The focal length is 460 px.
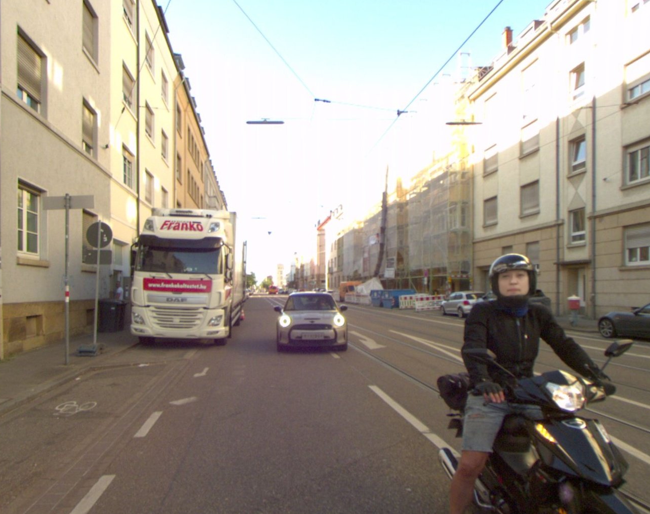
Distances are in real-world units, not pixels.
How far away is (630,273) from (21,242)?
69.5 ft

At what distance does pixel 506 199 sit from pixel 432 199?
7.17 m

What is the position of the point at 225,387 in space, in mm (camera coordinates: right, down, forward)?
(-1729, 2217, 7466)

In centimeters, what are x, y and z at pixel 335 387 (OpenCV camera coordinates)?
(12, 219, 753)

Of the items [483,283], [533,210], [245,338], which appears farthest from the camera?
[483,283]

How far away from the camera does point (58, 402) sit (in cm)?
620

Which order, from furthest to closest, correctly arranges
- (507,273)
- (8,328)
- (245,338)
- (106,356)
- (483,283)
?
(483,283), (507,273), (245,338), (106,356), (8,328)

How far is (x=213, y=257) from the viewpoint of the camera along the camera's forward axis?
11534mm

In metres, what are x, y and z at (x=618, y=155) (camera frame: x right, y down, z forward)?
(11.77, -4.02, 20.57)

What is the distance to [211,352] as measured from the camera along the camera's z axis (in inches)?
460

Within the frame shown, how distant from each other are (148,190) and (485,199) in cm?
2103

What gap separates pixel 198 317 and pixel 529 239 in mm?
20882

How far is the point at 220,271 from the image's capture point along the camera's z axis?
451 inches

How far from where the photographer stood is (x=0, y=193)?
28.9ft

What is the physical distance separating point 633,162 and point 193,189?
94.6 feet

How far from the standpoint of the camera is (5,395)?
244 inches

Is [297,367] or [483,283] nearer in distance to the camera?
[297,367]

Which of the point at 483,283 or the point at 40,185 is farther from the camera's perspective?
the point at 483,283

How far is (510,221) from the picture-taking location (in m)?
28.4

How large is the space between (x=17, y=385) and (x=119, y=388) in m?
1.60

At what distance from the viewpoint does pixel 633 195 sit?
64.5 ft

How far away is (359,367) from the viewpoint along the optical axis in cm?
940

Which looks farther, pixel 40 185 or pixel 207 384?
pixel 40 185
